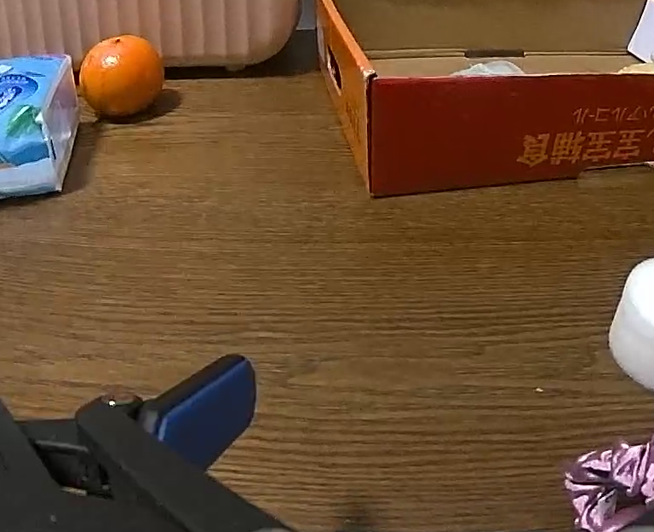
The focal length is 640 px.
> Give me the range from the camera to the spot at pixel (294, 139). (in mm)
Looks like 409 millimeters.
> Camera-to-spot at pixel (579, 106) range (mm)?
It's about 328 millimeters away.
> What's nearer the camera in this picture, the spot at pixel (58, 145) or the spot at pixel (27, 470)?
It's the spot at pixel (27, 470).
> i need the depth for the spot at pixel (519, 468)
(in mm)
209 millimeters, roughly.
> Nearer to camera: the spot at pixel (261, 313), or the spot at pixel (152, 143)?
The closer one is the spot at pixel (261, 313).
> How far apart are the spot at pixel (58, 145) and the spot at pixel (579, 106) in real space, point to point (mm)?
Roughly 312 millimeters in a straight line.
> I need the actual distance from the spot at pixel (519, 468) to the spot at pixel (27, 470), not the on-screen one. (in mm)
They're about 174 millimeters apart.
> Between the spot at pixel (294, 139) and the spot at pixel (261, 313), how far is it (mm)?
Straight line: 165 millimeters.
